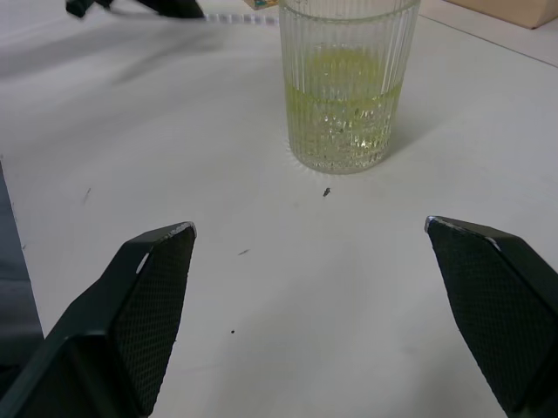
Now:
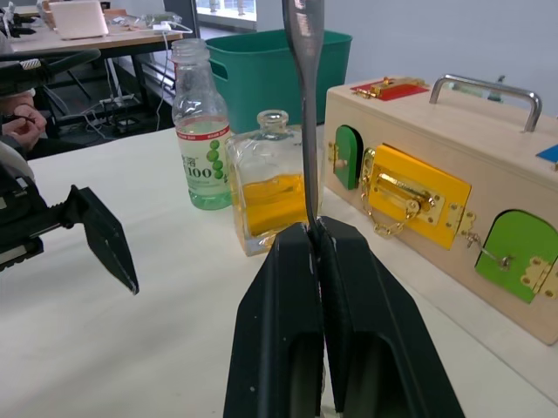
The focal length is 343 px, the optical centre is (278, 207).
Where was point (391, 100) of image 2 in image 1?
out of view
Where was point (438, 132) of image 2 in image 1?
out of view
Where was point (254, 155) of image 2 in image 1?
out of view
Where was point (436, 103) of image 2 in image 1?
out of view
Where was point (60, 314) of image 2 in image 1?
[92, 66]
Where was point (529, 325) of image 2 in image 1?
[517, 21]
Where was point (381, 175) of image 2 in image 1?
out of view
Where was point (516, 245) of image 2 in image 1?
out of view
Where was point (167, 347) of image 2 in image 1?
[197, 71]
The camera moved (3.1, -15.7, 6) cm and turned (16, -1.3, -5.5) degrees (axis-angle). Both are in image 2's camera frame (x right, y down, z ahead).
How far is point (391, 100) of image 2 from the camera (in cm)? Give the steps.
Match in image 1: out of view, so can't triangulate
Estimated depth: about 38.4 cm
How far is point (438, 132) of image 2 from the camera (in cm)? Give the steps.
Match in image 1: out of view, so can't triangulate
Estimated depth: about 30.8 cm
